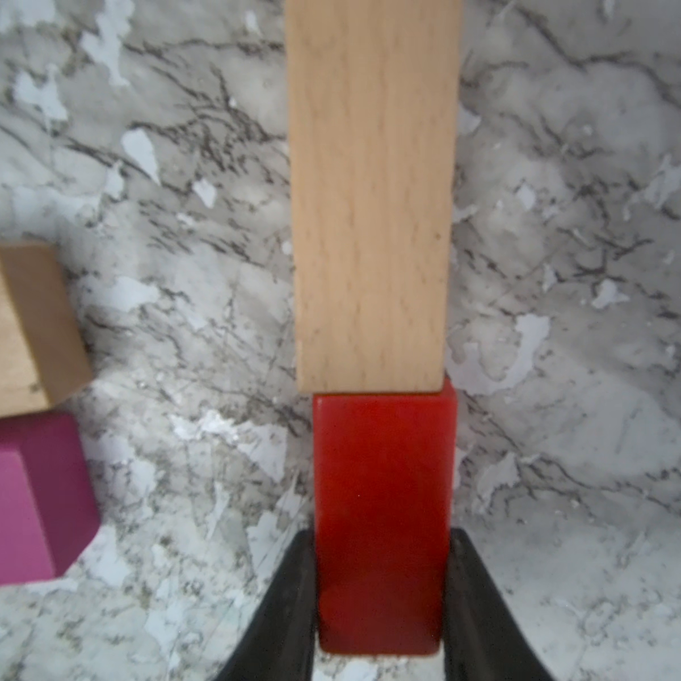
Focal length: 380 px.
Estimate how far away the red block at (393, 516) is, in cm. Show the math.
Physical span ≈ 2.8 cm
Opposite edges: (315, 518), (449, 516)
Apparent span = √((449 - 315)² + (518 - 516)²) = 134 px
Depth = focal length · physical span / apparent span = 380 · 2.8 / 134 = 7.9 cm
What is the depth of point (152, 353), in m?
0.085
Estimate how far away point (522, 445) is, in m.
0.097
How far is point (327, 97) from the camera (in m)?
0.064
